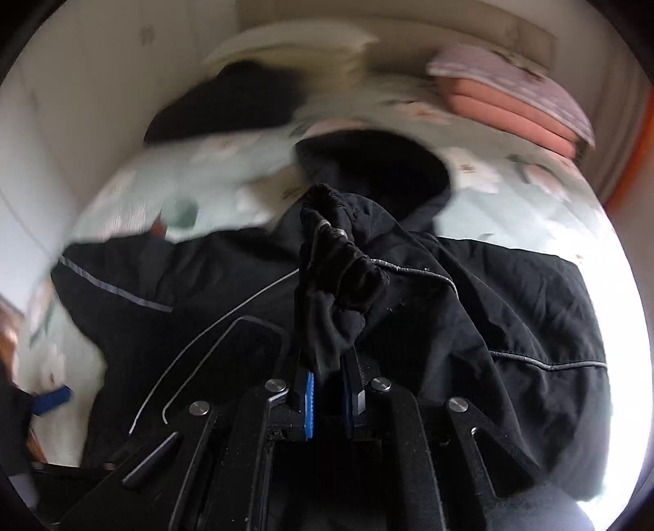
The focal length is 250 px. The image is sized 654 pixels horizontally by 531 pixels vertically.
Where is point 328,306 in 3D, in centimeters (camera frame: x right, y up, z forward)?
(0.1, -1.5, 10.8)

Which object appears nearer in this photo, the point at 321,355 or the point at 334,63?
the point at 321,355

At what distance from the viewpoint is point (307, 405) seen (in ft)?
0.24

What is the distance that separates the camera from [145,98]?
0.54m

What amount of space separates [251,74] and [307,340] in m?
0.74

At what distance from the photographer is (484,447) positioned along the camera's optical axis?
0.05 meters

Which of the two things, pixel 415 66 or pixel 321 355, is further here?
pixel 415 66

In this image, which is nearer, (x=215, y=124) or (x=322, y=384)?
(x=322, y=384)

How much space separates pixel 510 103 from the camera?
55.8cm

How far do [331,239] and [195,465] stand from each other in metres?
0.10

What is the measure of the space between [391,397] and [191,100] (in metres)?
0.83

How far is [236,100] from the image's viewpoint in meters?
0.53

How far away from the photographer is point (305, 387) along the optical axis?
8.1 centimetres

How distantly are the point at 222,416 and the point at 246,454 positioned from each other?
0.02 metres

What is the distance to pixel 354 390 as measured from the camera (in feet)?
0.26

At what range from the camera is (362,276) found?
11.1 cm

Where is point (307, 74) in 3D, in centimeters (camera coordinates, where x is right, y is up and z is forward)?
(-6.6, 73.1, 71.9)

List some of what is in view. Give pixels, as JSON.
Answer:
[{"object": "hood", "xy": [376, 163]}]
